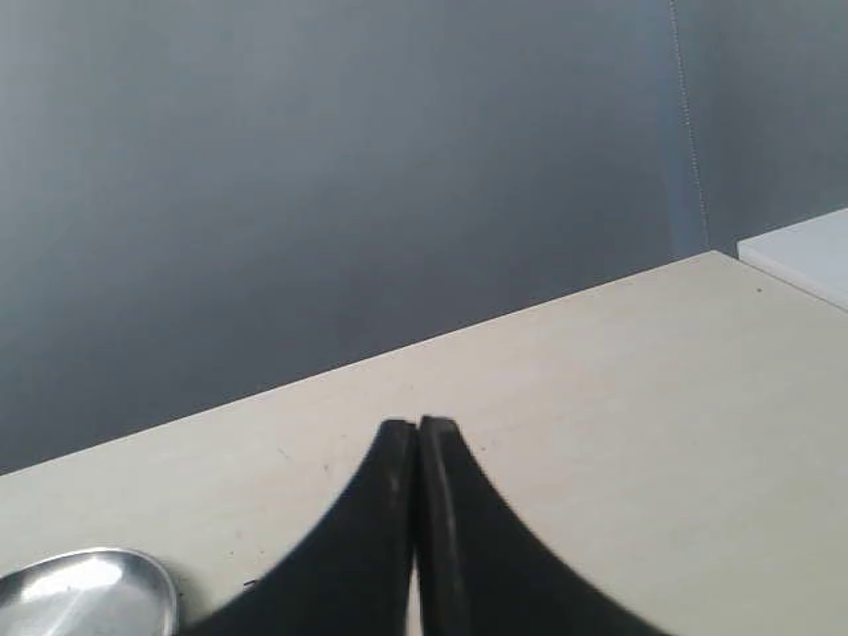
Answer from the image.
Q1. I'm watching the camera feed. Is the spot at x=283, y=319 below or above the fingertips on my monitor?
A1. above

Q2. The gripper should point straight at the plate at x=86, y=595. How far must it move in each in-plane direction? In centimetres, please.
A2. left 22.2 cm and down 27.5 cm

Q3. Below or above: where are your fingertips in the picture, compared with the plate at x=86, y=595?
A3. above

